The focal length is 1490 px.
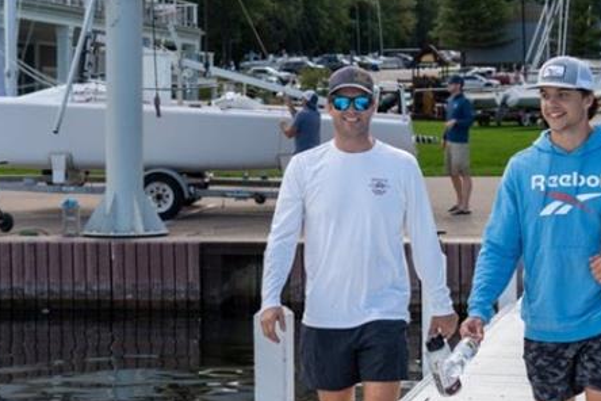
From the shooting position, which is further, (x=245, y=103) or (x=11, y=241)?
(x=245, y=103)

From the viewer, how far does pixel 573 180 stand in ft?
18.4

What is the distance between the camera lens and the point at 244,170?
21.1 metres

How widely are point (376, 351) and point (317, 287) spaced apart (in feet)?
1.19

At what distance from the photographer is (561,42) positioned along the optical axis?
6883cm

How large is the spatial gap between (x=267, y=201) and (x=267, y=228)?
2.92 metres

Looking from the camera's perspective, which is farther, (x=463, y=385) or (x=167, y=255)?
(x=167, y=255)

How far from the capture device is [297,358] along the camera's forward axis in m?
13.8

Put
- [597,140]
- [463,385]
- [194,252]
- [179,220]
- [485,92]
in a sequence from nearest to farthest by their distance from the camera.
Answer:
[597,140] < [463,385] < [194,252] < [179,220] < [485,92]

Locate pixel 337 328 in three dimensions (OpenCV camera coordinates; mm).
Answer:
(152, 520, 6072)

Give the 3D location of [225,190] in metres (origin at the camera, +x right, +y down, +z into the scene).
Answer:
(-1.02, -0.14, 20.19)

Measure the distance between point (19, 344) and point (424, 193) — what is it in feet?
31.7

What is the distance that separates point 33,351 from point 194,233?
13.3 feet

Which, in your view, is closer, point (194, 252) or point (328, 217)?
point (328, 217)

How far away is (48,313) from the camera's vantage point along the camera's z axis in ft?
54.6

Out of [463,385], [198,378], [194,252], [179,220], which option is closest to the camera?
[463,385]

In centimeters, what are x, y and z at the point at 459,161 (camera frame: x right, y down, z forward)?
(212, -51, 1981)

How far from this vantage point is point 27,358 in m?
14.4

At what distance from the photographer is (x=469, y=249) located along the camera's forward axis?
16.0m

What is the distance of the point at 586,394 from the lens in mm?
5623

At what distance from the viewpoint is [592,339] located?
18.3 feet

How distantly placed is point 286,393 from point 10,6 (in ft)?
60.5

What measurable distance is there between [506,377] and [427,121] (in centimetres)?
3884
